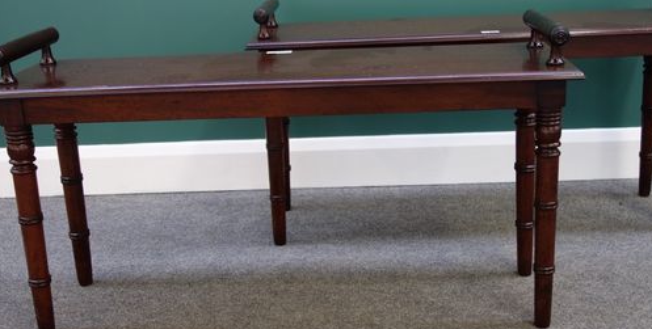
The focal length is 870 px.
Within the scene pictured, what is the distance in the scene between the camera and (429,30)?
112 inches

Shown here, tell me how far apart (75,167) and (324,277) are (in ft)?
2.68

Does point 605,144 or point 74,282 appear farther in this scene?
point 605,144

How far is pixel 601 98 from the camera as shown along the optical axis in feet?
11.1

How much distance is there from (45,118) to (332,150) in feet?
4.83

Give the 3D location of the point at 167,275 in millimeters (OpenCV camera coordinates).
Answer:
(-500, 352, 2775)

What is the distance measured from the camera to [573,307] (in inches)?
94.8

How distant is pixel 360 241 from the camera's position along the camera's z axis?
2981 mm

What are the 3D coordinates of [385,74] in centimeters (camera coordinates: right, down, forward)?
(15, -22, 216)

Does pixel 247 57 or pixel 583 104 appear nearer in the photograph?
pixel 247 57

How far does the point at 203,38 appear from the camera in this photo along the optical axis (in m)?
3.39

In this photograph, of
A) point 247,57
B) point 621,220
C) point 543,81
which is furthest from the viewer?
point 621,220

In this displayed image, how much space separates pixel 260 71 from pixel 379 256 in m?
0.85

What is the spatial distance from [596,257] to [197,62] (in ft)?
4.49

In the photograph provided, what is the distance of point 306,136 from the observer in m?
3.48

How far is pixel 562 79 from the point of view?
2051 millimetres

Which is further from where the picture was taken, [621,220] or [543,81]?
[621,220]

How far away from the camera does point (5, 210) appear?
11.4 feet

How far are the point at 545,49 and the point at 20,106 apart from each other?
1.42m

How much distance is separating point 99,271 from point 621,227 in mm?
1752

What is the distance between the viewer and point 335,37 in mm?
2797

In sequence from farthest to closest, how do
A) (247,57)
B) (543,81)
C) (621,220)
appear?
(621,220)
(247,57)
(543,81)

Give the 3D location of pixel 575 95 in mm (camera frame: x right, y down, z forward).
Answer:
(971, -271, 3380)
